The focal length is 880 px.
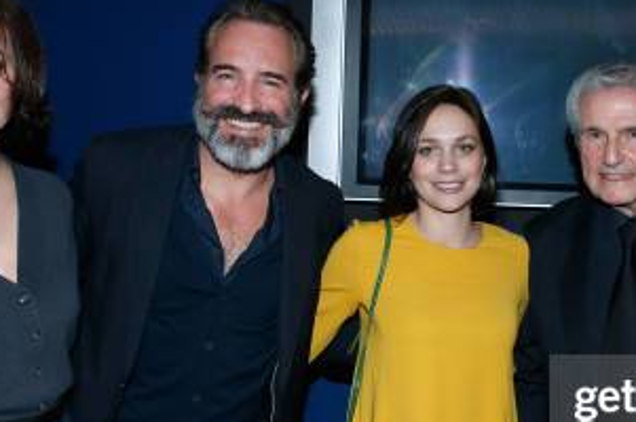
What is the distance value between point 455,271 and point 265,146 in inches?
21.9

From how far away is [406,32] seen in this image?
113 inches

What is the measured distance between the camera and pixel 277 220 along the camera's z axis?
7.41 feet

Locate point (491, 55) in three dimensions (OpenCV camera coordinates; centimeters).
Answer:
(56, -50, 280)

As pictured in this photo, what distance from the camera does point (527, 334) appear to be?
7.02 ft

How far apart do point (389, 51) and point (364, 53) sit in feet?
0.27

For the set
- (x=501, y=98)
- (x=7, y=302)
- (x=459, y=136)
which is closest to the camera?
(x=7, y=302)

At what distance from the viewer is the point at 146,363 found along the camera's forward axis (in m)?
2.15

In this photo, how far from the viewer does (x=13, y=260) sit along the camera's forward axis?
72.4 inches

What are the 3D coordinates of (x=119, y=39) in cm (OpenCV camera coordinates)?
(-65, -57, 307)

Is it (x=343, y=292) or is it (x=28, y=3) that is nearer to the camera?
(x=343, y=292)

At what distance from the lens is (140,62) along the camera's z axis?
306cm

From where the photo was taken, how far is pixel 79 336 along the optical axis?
7.11 ft

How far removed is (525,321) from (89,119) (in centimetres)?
169

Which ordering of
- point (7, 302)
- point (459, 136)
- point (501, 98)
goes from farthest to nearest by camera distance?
point (501, 98), point (459, 136), point (7, 302)

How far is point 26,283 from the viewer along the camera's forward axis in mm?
1816

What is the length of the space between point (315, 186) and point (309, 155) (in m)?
0.57

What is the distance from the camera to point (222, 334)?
2150 millimetres

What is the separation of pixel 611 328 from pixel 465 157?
1.80 feet

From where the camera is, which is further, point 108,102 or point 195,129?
point 108,102

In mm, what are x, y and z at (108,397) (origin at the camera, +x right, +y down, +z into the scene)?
(-483, 438, 2098)

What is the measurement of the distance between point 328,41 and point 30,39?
3.90ft
